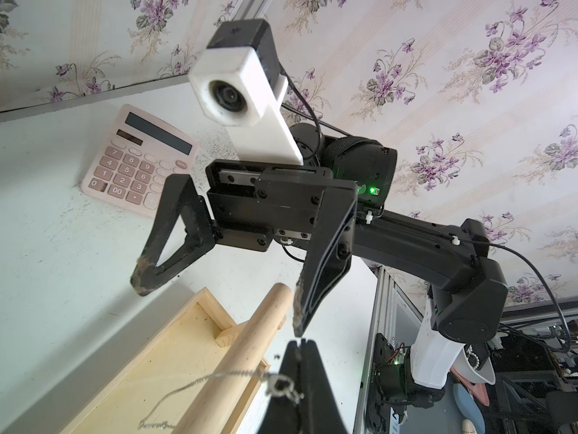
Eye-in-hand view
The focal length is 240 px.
I need the actual distance from the surface at 29,331 to the pink calculator seen at 141,157, not the on-screen one. Answer in inches. Roughly is fine.
=> 9
is the pink calculator seen at 141,157 behind the surface at 307,233 depth-wise
Yes or no?
=> yes
How much distance lies between the surface at 503,129 and the thin round wooden crossbar seen at 245,361, point to point, in inches? Roughly is fine.
=> 25
Compute the norm of the vector from the surface at 46,172 to the surface at 306,269. Answer in inches. Roughly is fine.
=> 15
what depth is the surface at 29,331 at
Answer in inches. Roughly is fine.
=> 10
Determine the distance from the surface at 267,397 to the surface at 396,370. Answer in inches. Roughly is fine.
=> 12
